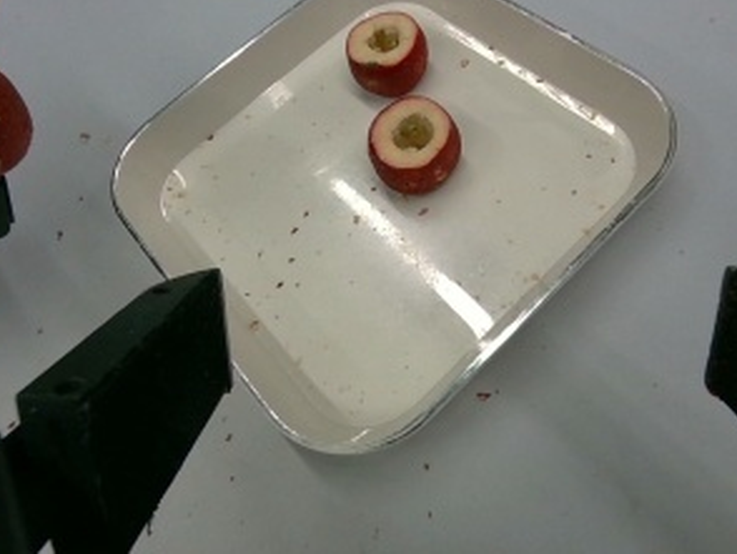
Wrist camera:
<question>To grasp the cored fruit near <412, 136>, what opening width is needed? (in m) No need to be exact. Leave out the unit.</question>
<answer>0.03</answer>
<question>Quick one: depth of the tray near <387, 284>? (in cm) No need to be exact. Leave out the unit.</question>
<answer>17</answer>
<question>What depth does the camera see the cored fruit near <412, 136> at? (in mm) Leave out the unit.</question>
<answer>179</answer>
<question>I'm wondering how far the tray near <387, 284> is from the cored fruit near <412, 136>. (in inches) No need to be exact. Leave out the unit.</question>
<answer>2</answer>
